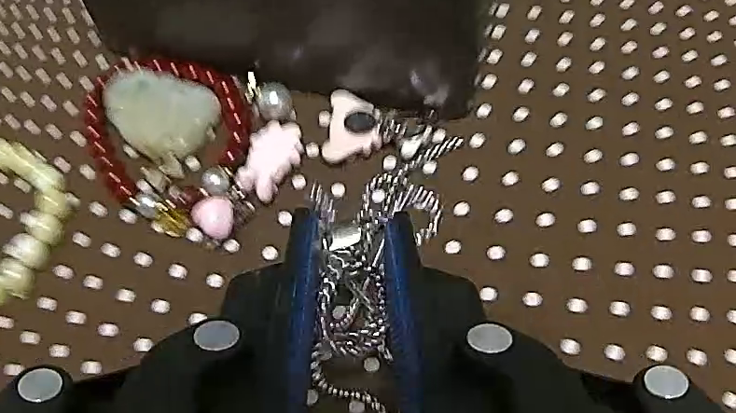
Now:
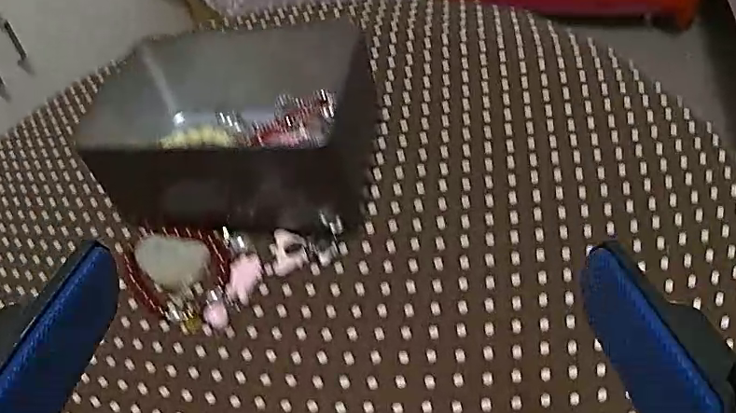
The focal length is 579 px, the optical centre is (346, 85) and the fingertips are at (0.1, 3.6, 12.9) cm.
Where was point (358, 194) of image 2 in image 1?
[476, 57]
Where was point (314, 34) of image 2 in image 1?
out of view
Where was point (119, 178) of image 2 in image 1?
out of view
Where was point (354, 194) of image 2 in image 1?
[472, 55]
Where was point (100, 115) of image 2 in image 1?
out of view
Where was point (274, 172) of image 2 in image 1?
[349, 1]
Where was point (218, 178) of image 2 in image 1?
[253, 0]
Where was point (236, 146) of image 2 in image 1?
out of view
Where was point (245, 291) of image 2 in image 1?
[268, 180]
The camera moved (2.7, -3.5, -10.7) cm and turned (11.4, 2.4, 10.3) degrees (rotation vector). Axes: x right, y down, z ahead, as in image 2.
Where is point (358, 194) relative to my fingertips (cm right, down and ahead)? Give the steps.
Same point in image 1: (476, 57)
Lens distortion: small
Without the rotation = (476, 57) rotated by (-11.4, -2.4, -10.3) degrees = (455, 151)
Disparity in x = 455 - 358 = 97 px
Pixels from centre = 455 - 346 = 109 px
Depth = (focal length · move right - pixels from centre · move ahead) / disparity = (579 · 2.7 - 109 · (-10.7)) / 97 = (1563.3 - (-1166.3)) / 97 = 2729.6 / 97 = 28.1 cm
Right of the camera = (x - centre x) · depth / focal length = (358 - 346) · 28.1 / 579 = 0.6 cm
Down from the camera = (y - centre y) · depth / focal length = (194 - 85) · 28.1 / 579 = 5.3 cm
From the fingertips = (right, down, depth) - fingertips = (0.6, 5.3, 28.1) - (0.1, 3.6, 12.9) = (0.5, 1.7, 15.2) cm
Between the fingers? no
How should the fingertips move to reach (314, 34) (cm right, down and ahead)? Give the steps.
Same point in image 1: out of view, so can't triangulate
Depth by eye ≈ 31.4 cm
Right of the camera = (x - centre x) · depth / focal length = (314 - 346) · 31.4 / 579 = -1.7 cm
Down from the camera = (y - centre y) · depth / focal length = (34 - 85) · 31.4 / 579 = -2.8 cm
From the fingertips = (right, down, depth) - fingertips = (-1.7, -2.8, 31.4) - (0.1, 3.6, 12.9) = (-1.8, -6.4, 18.5) cm
Between the fingers? no
